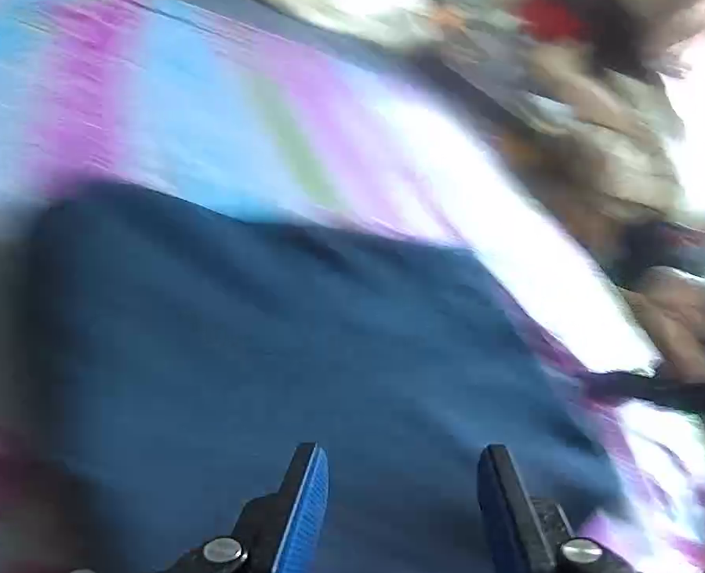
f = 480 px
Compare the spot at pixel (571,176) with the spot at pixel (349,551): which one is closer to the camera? spot at pixel (349,551)
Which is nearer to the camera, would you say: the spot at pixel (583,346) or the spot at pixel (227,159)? spot at pixel (227,159)
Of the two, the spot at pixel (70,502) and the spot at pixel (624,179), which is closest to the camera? spot at pixel (70,502)
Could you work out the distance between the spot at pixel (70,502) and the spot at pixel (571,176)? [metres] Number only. 1.730
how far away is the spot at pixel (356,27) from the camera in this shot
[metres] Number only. 1.189
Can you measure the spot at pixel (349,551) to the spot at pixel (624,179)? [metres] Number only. 1.661
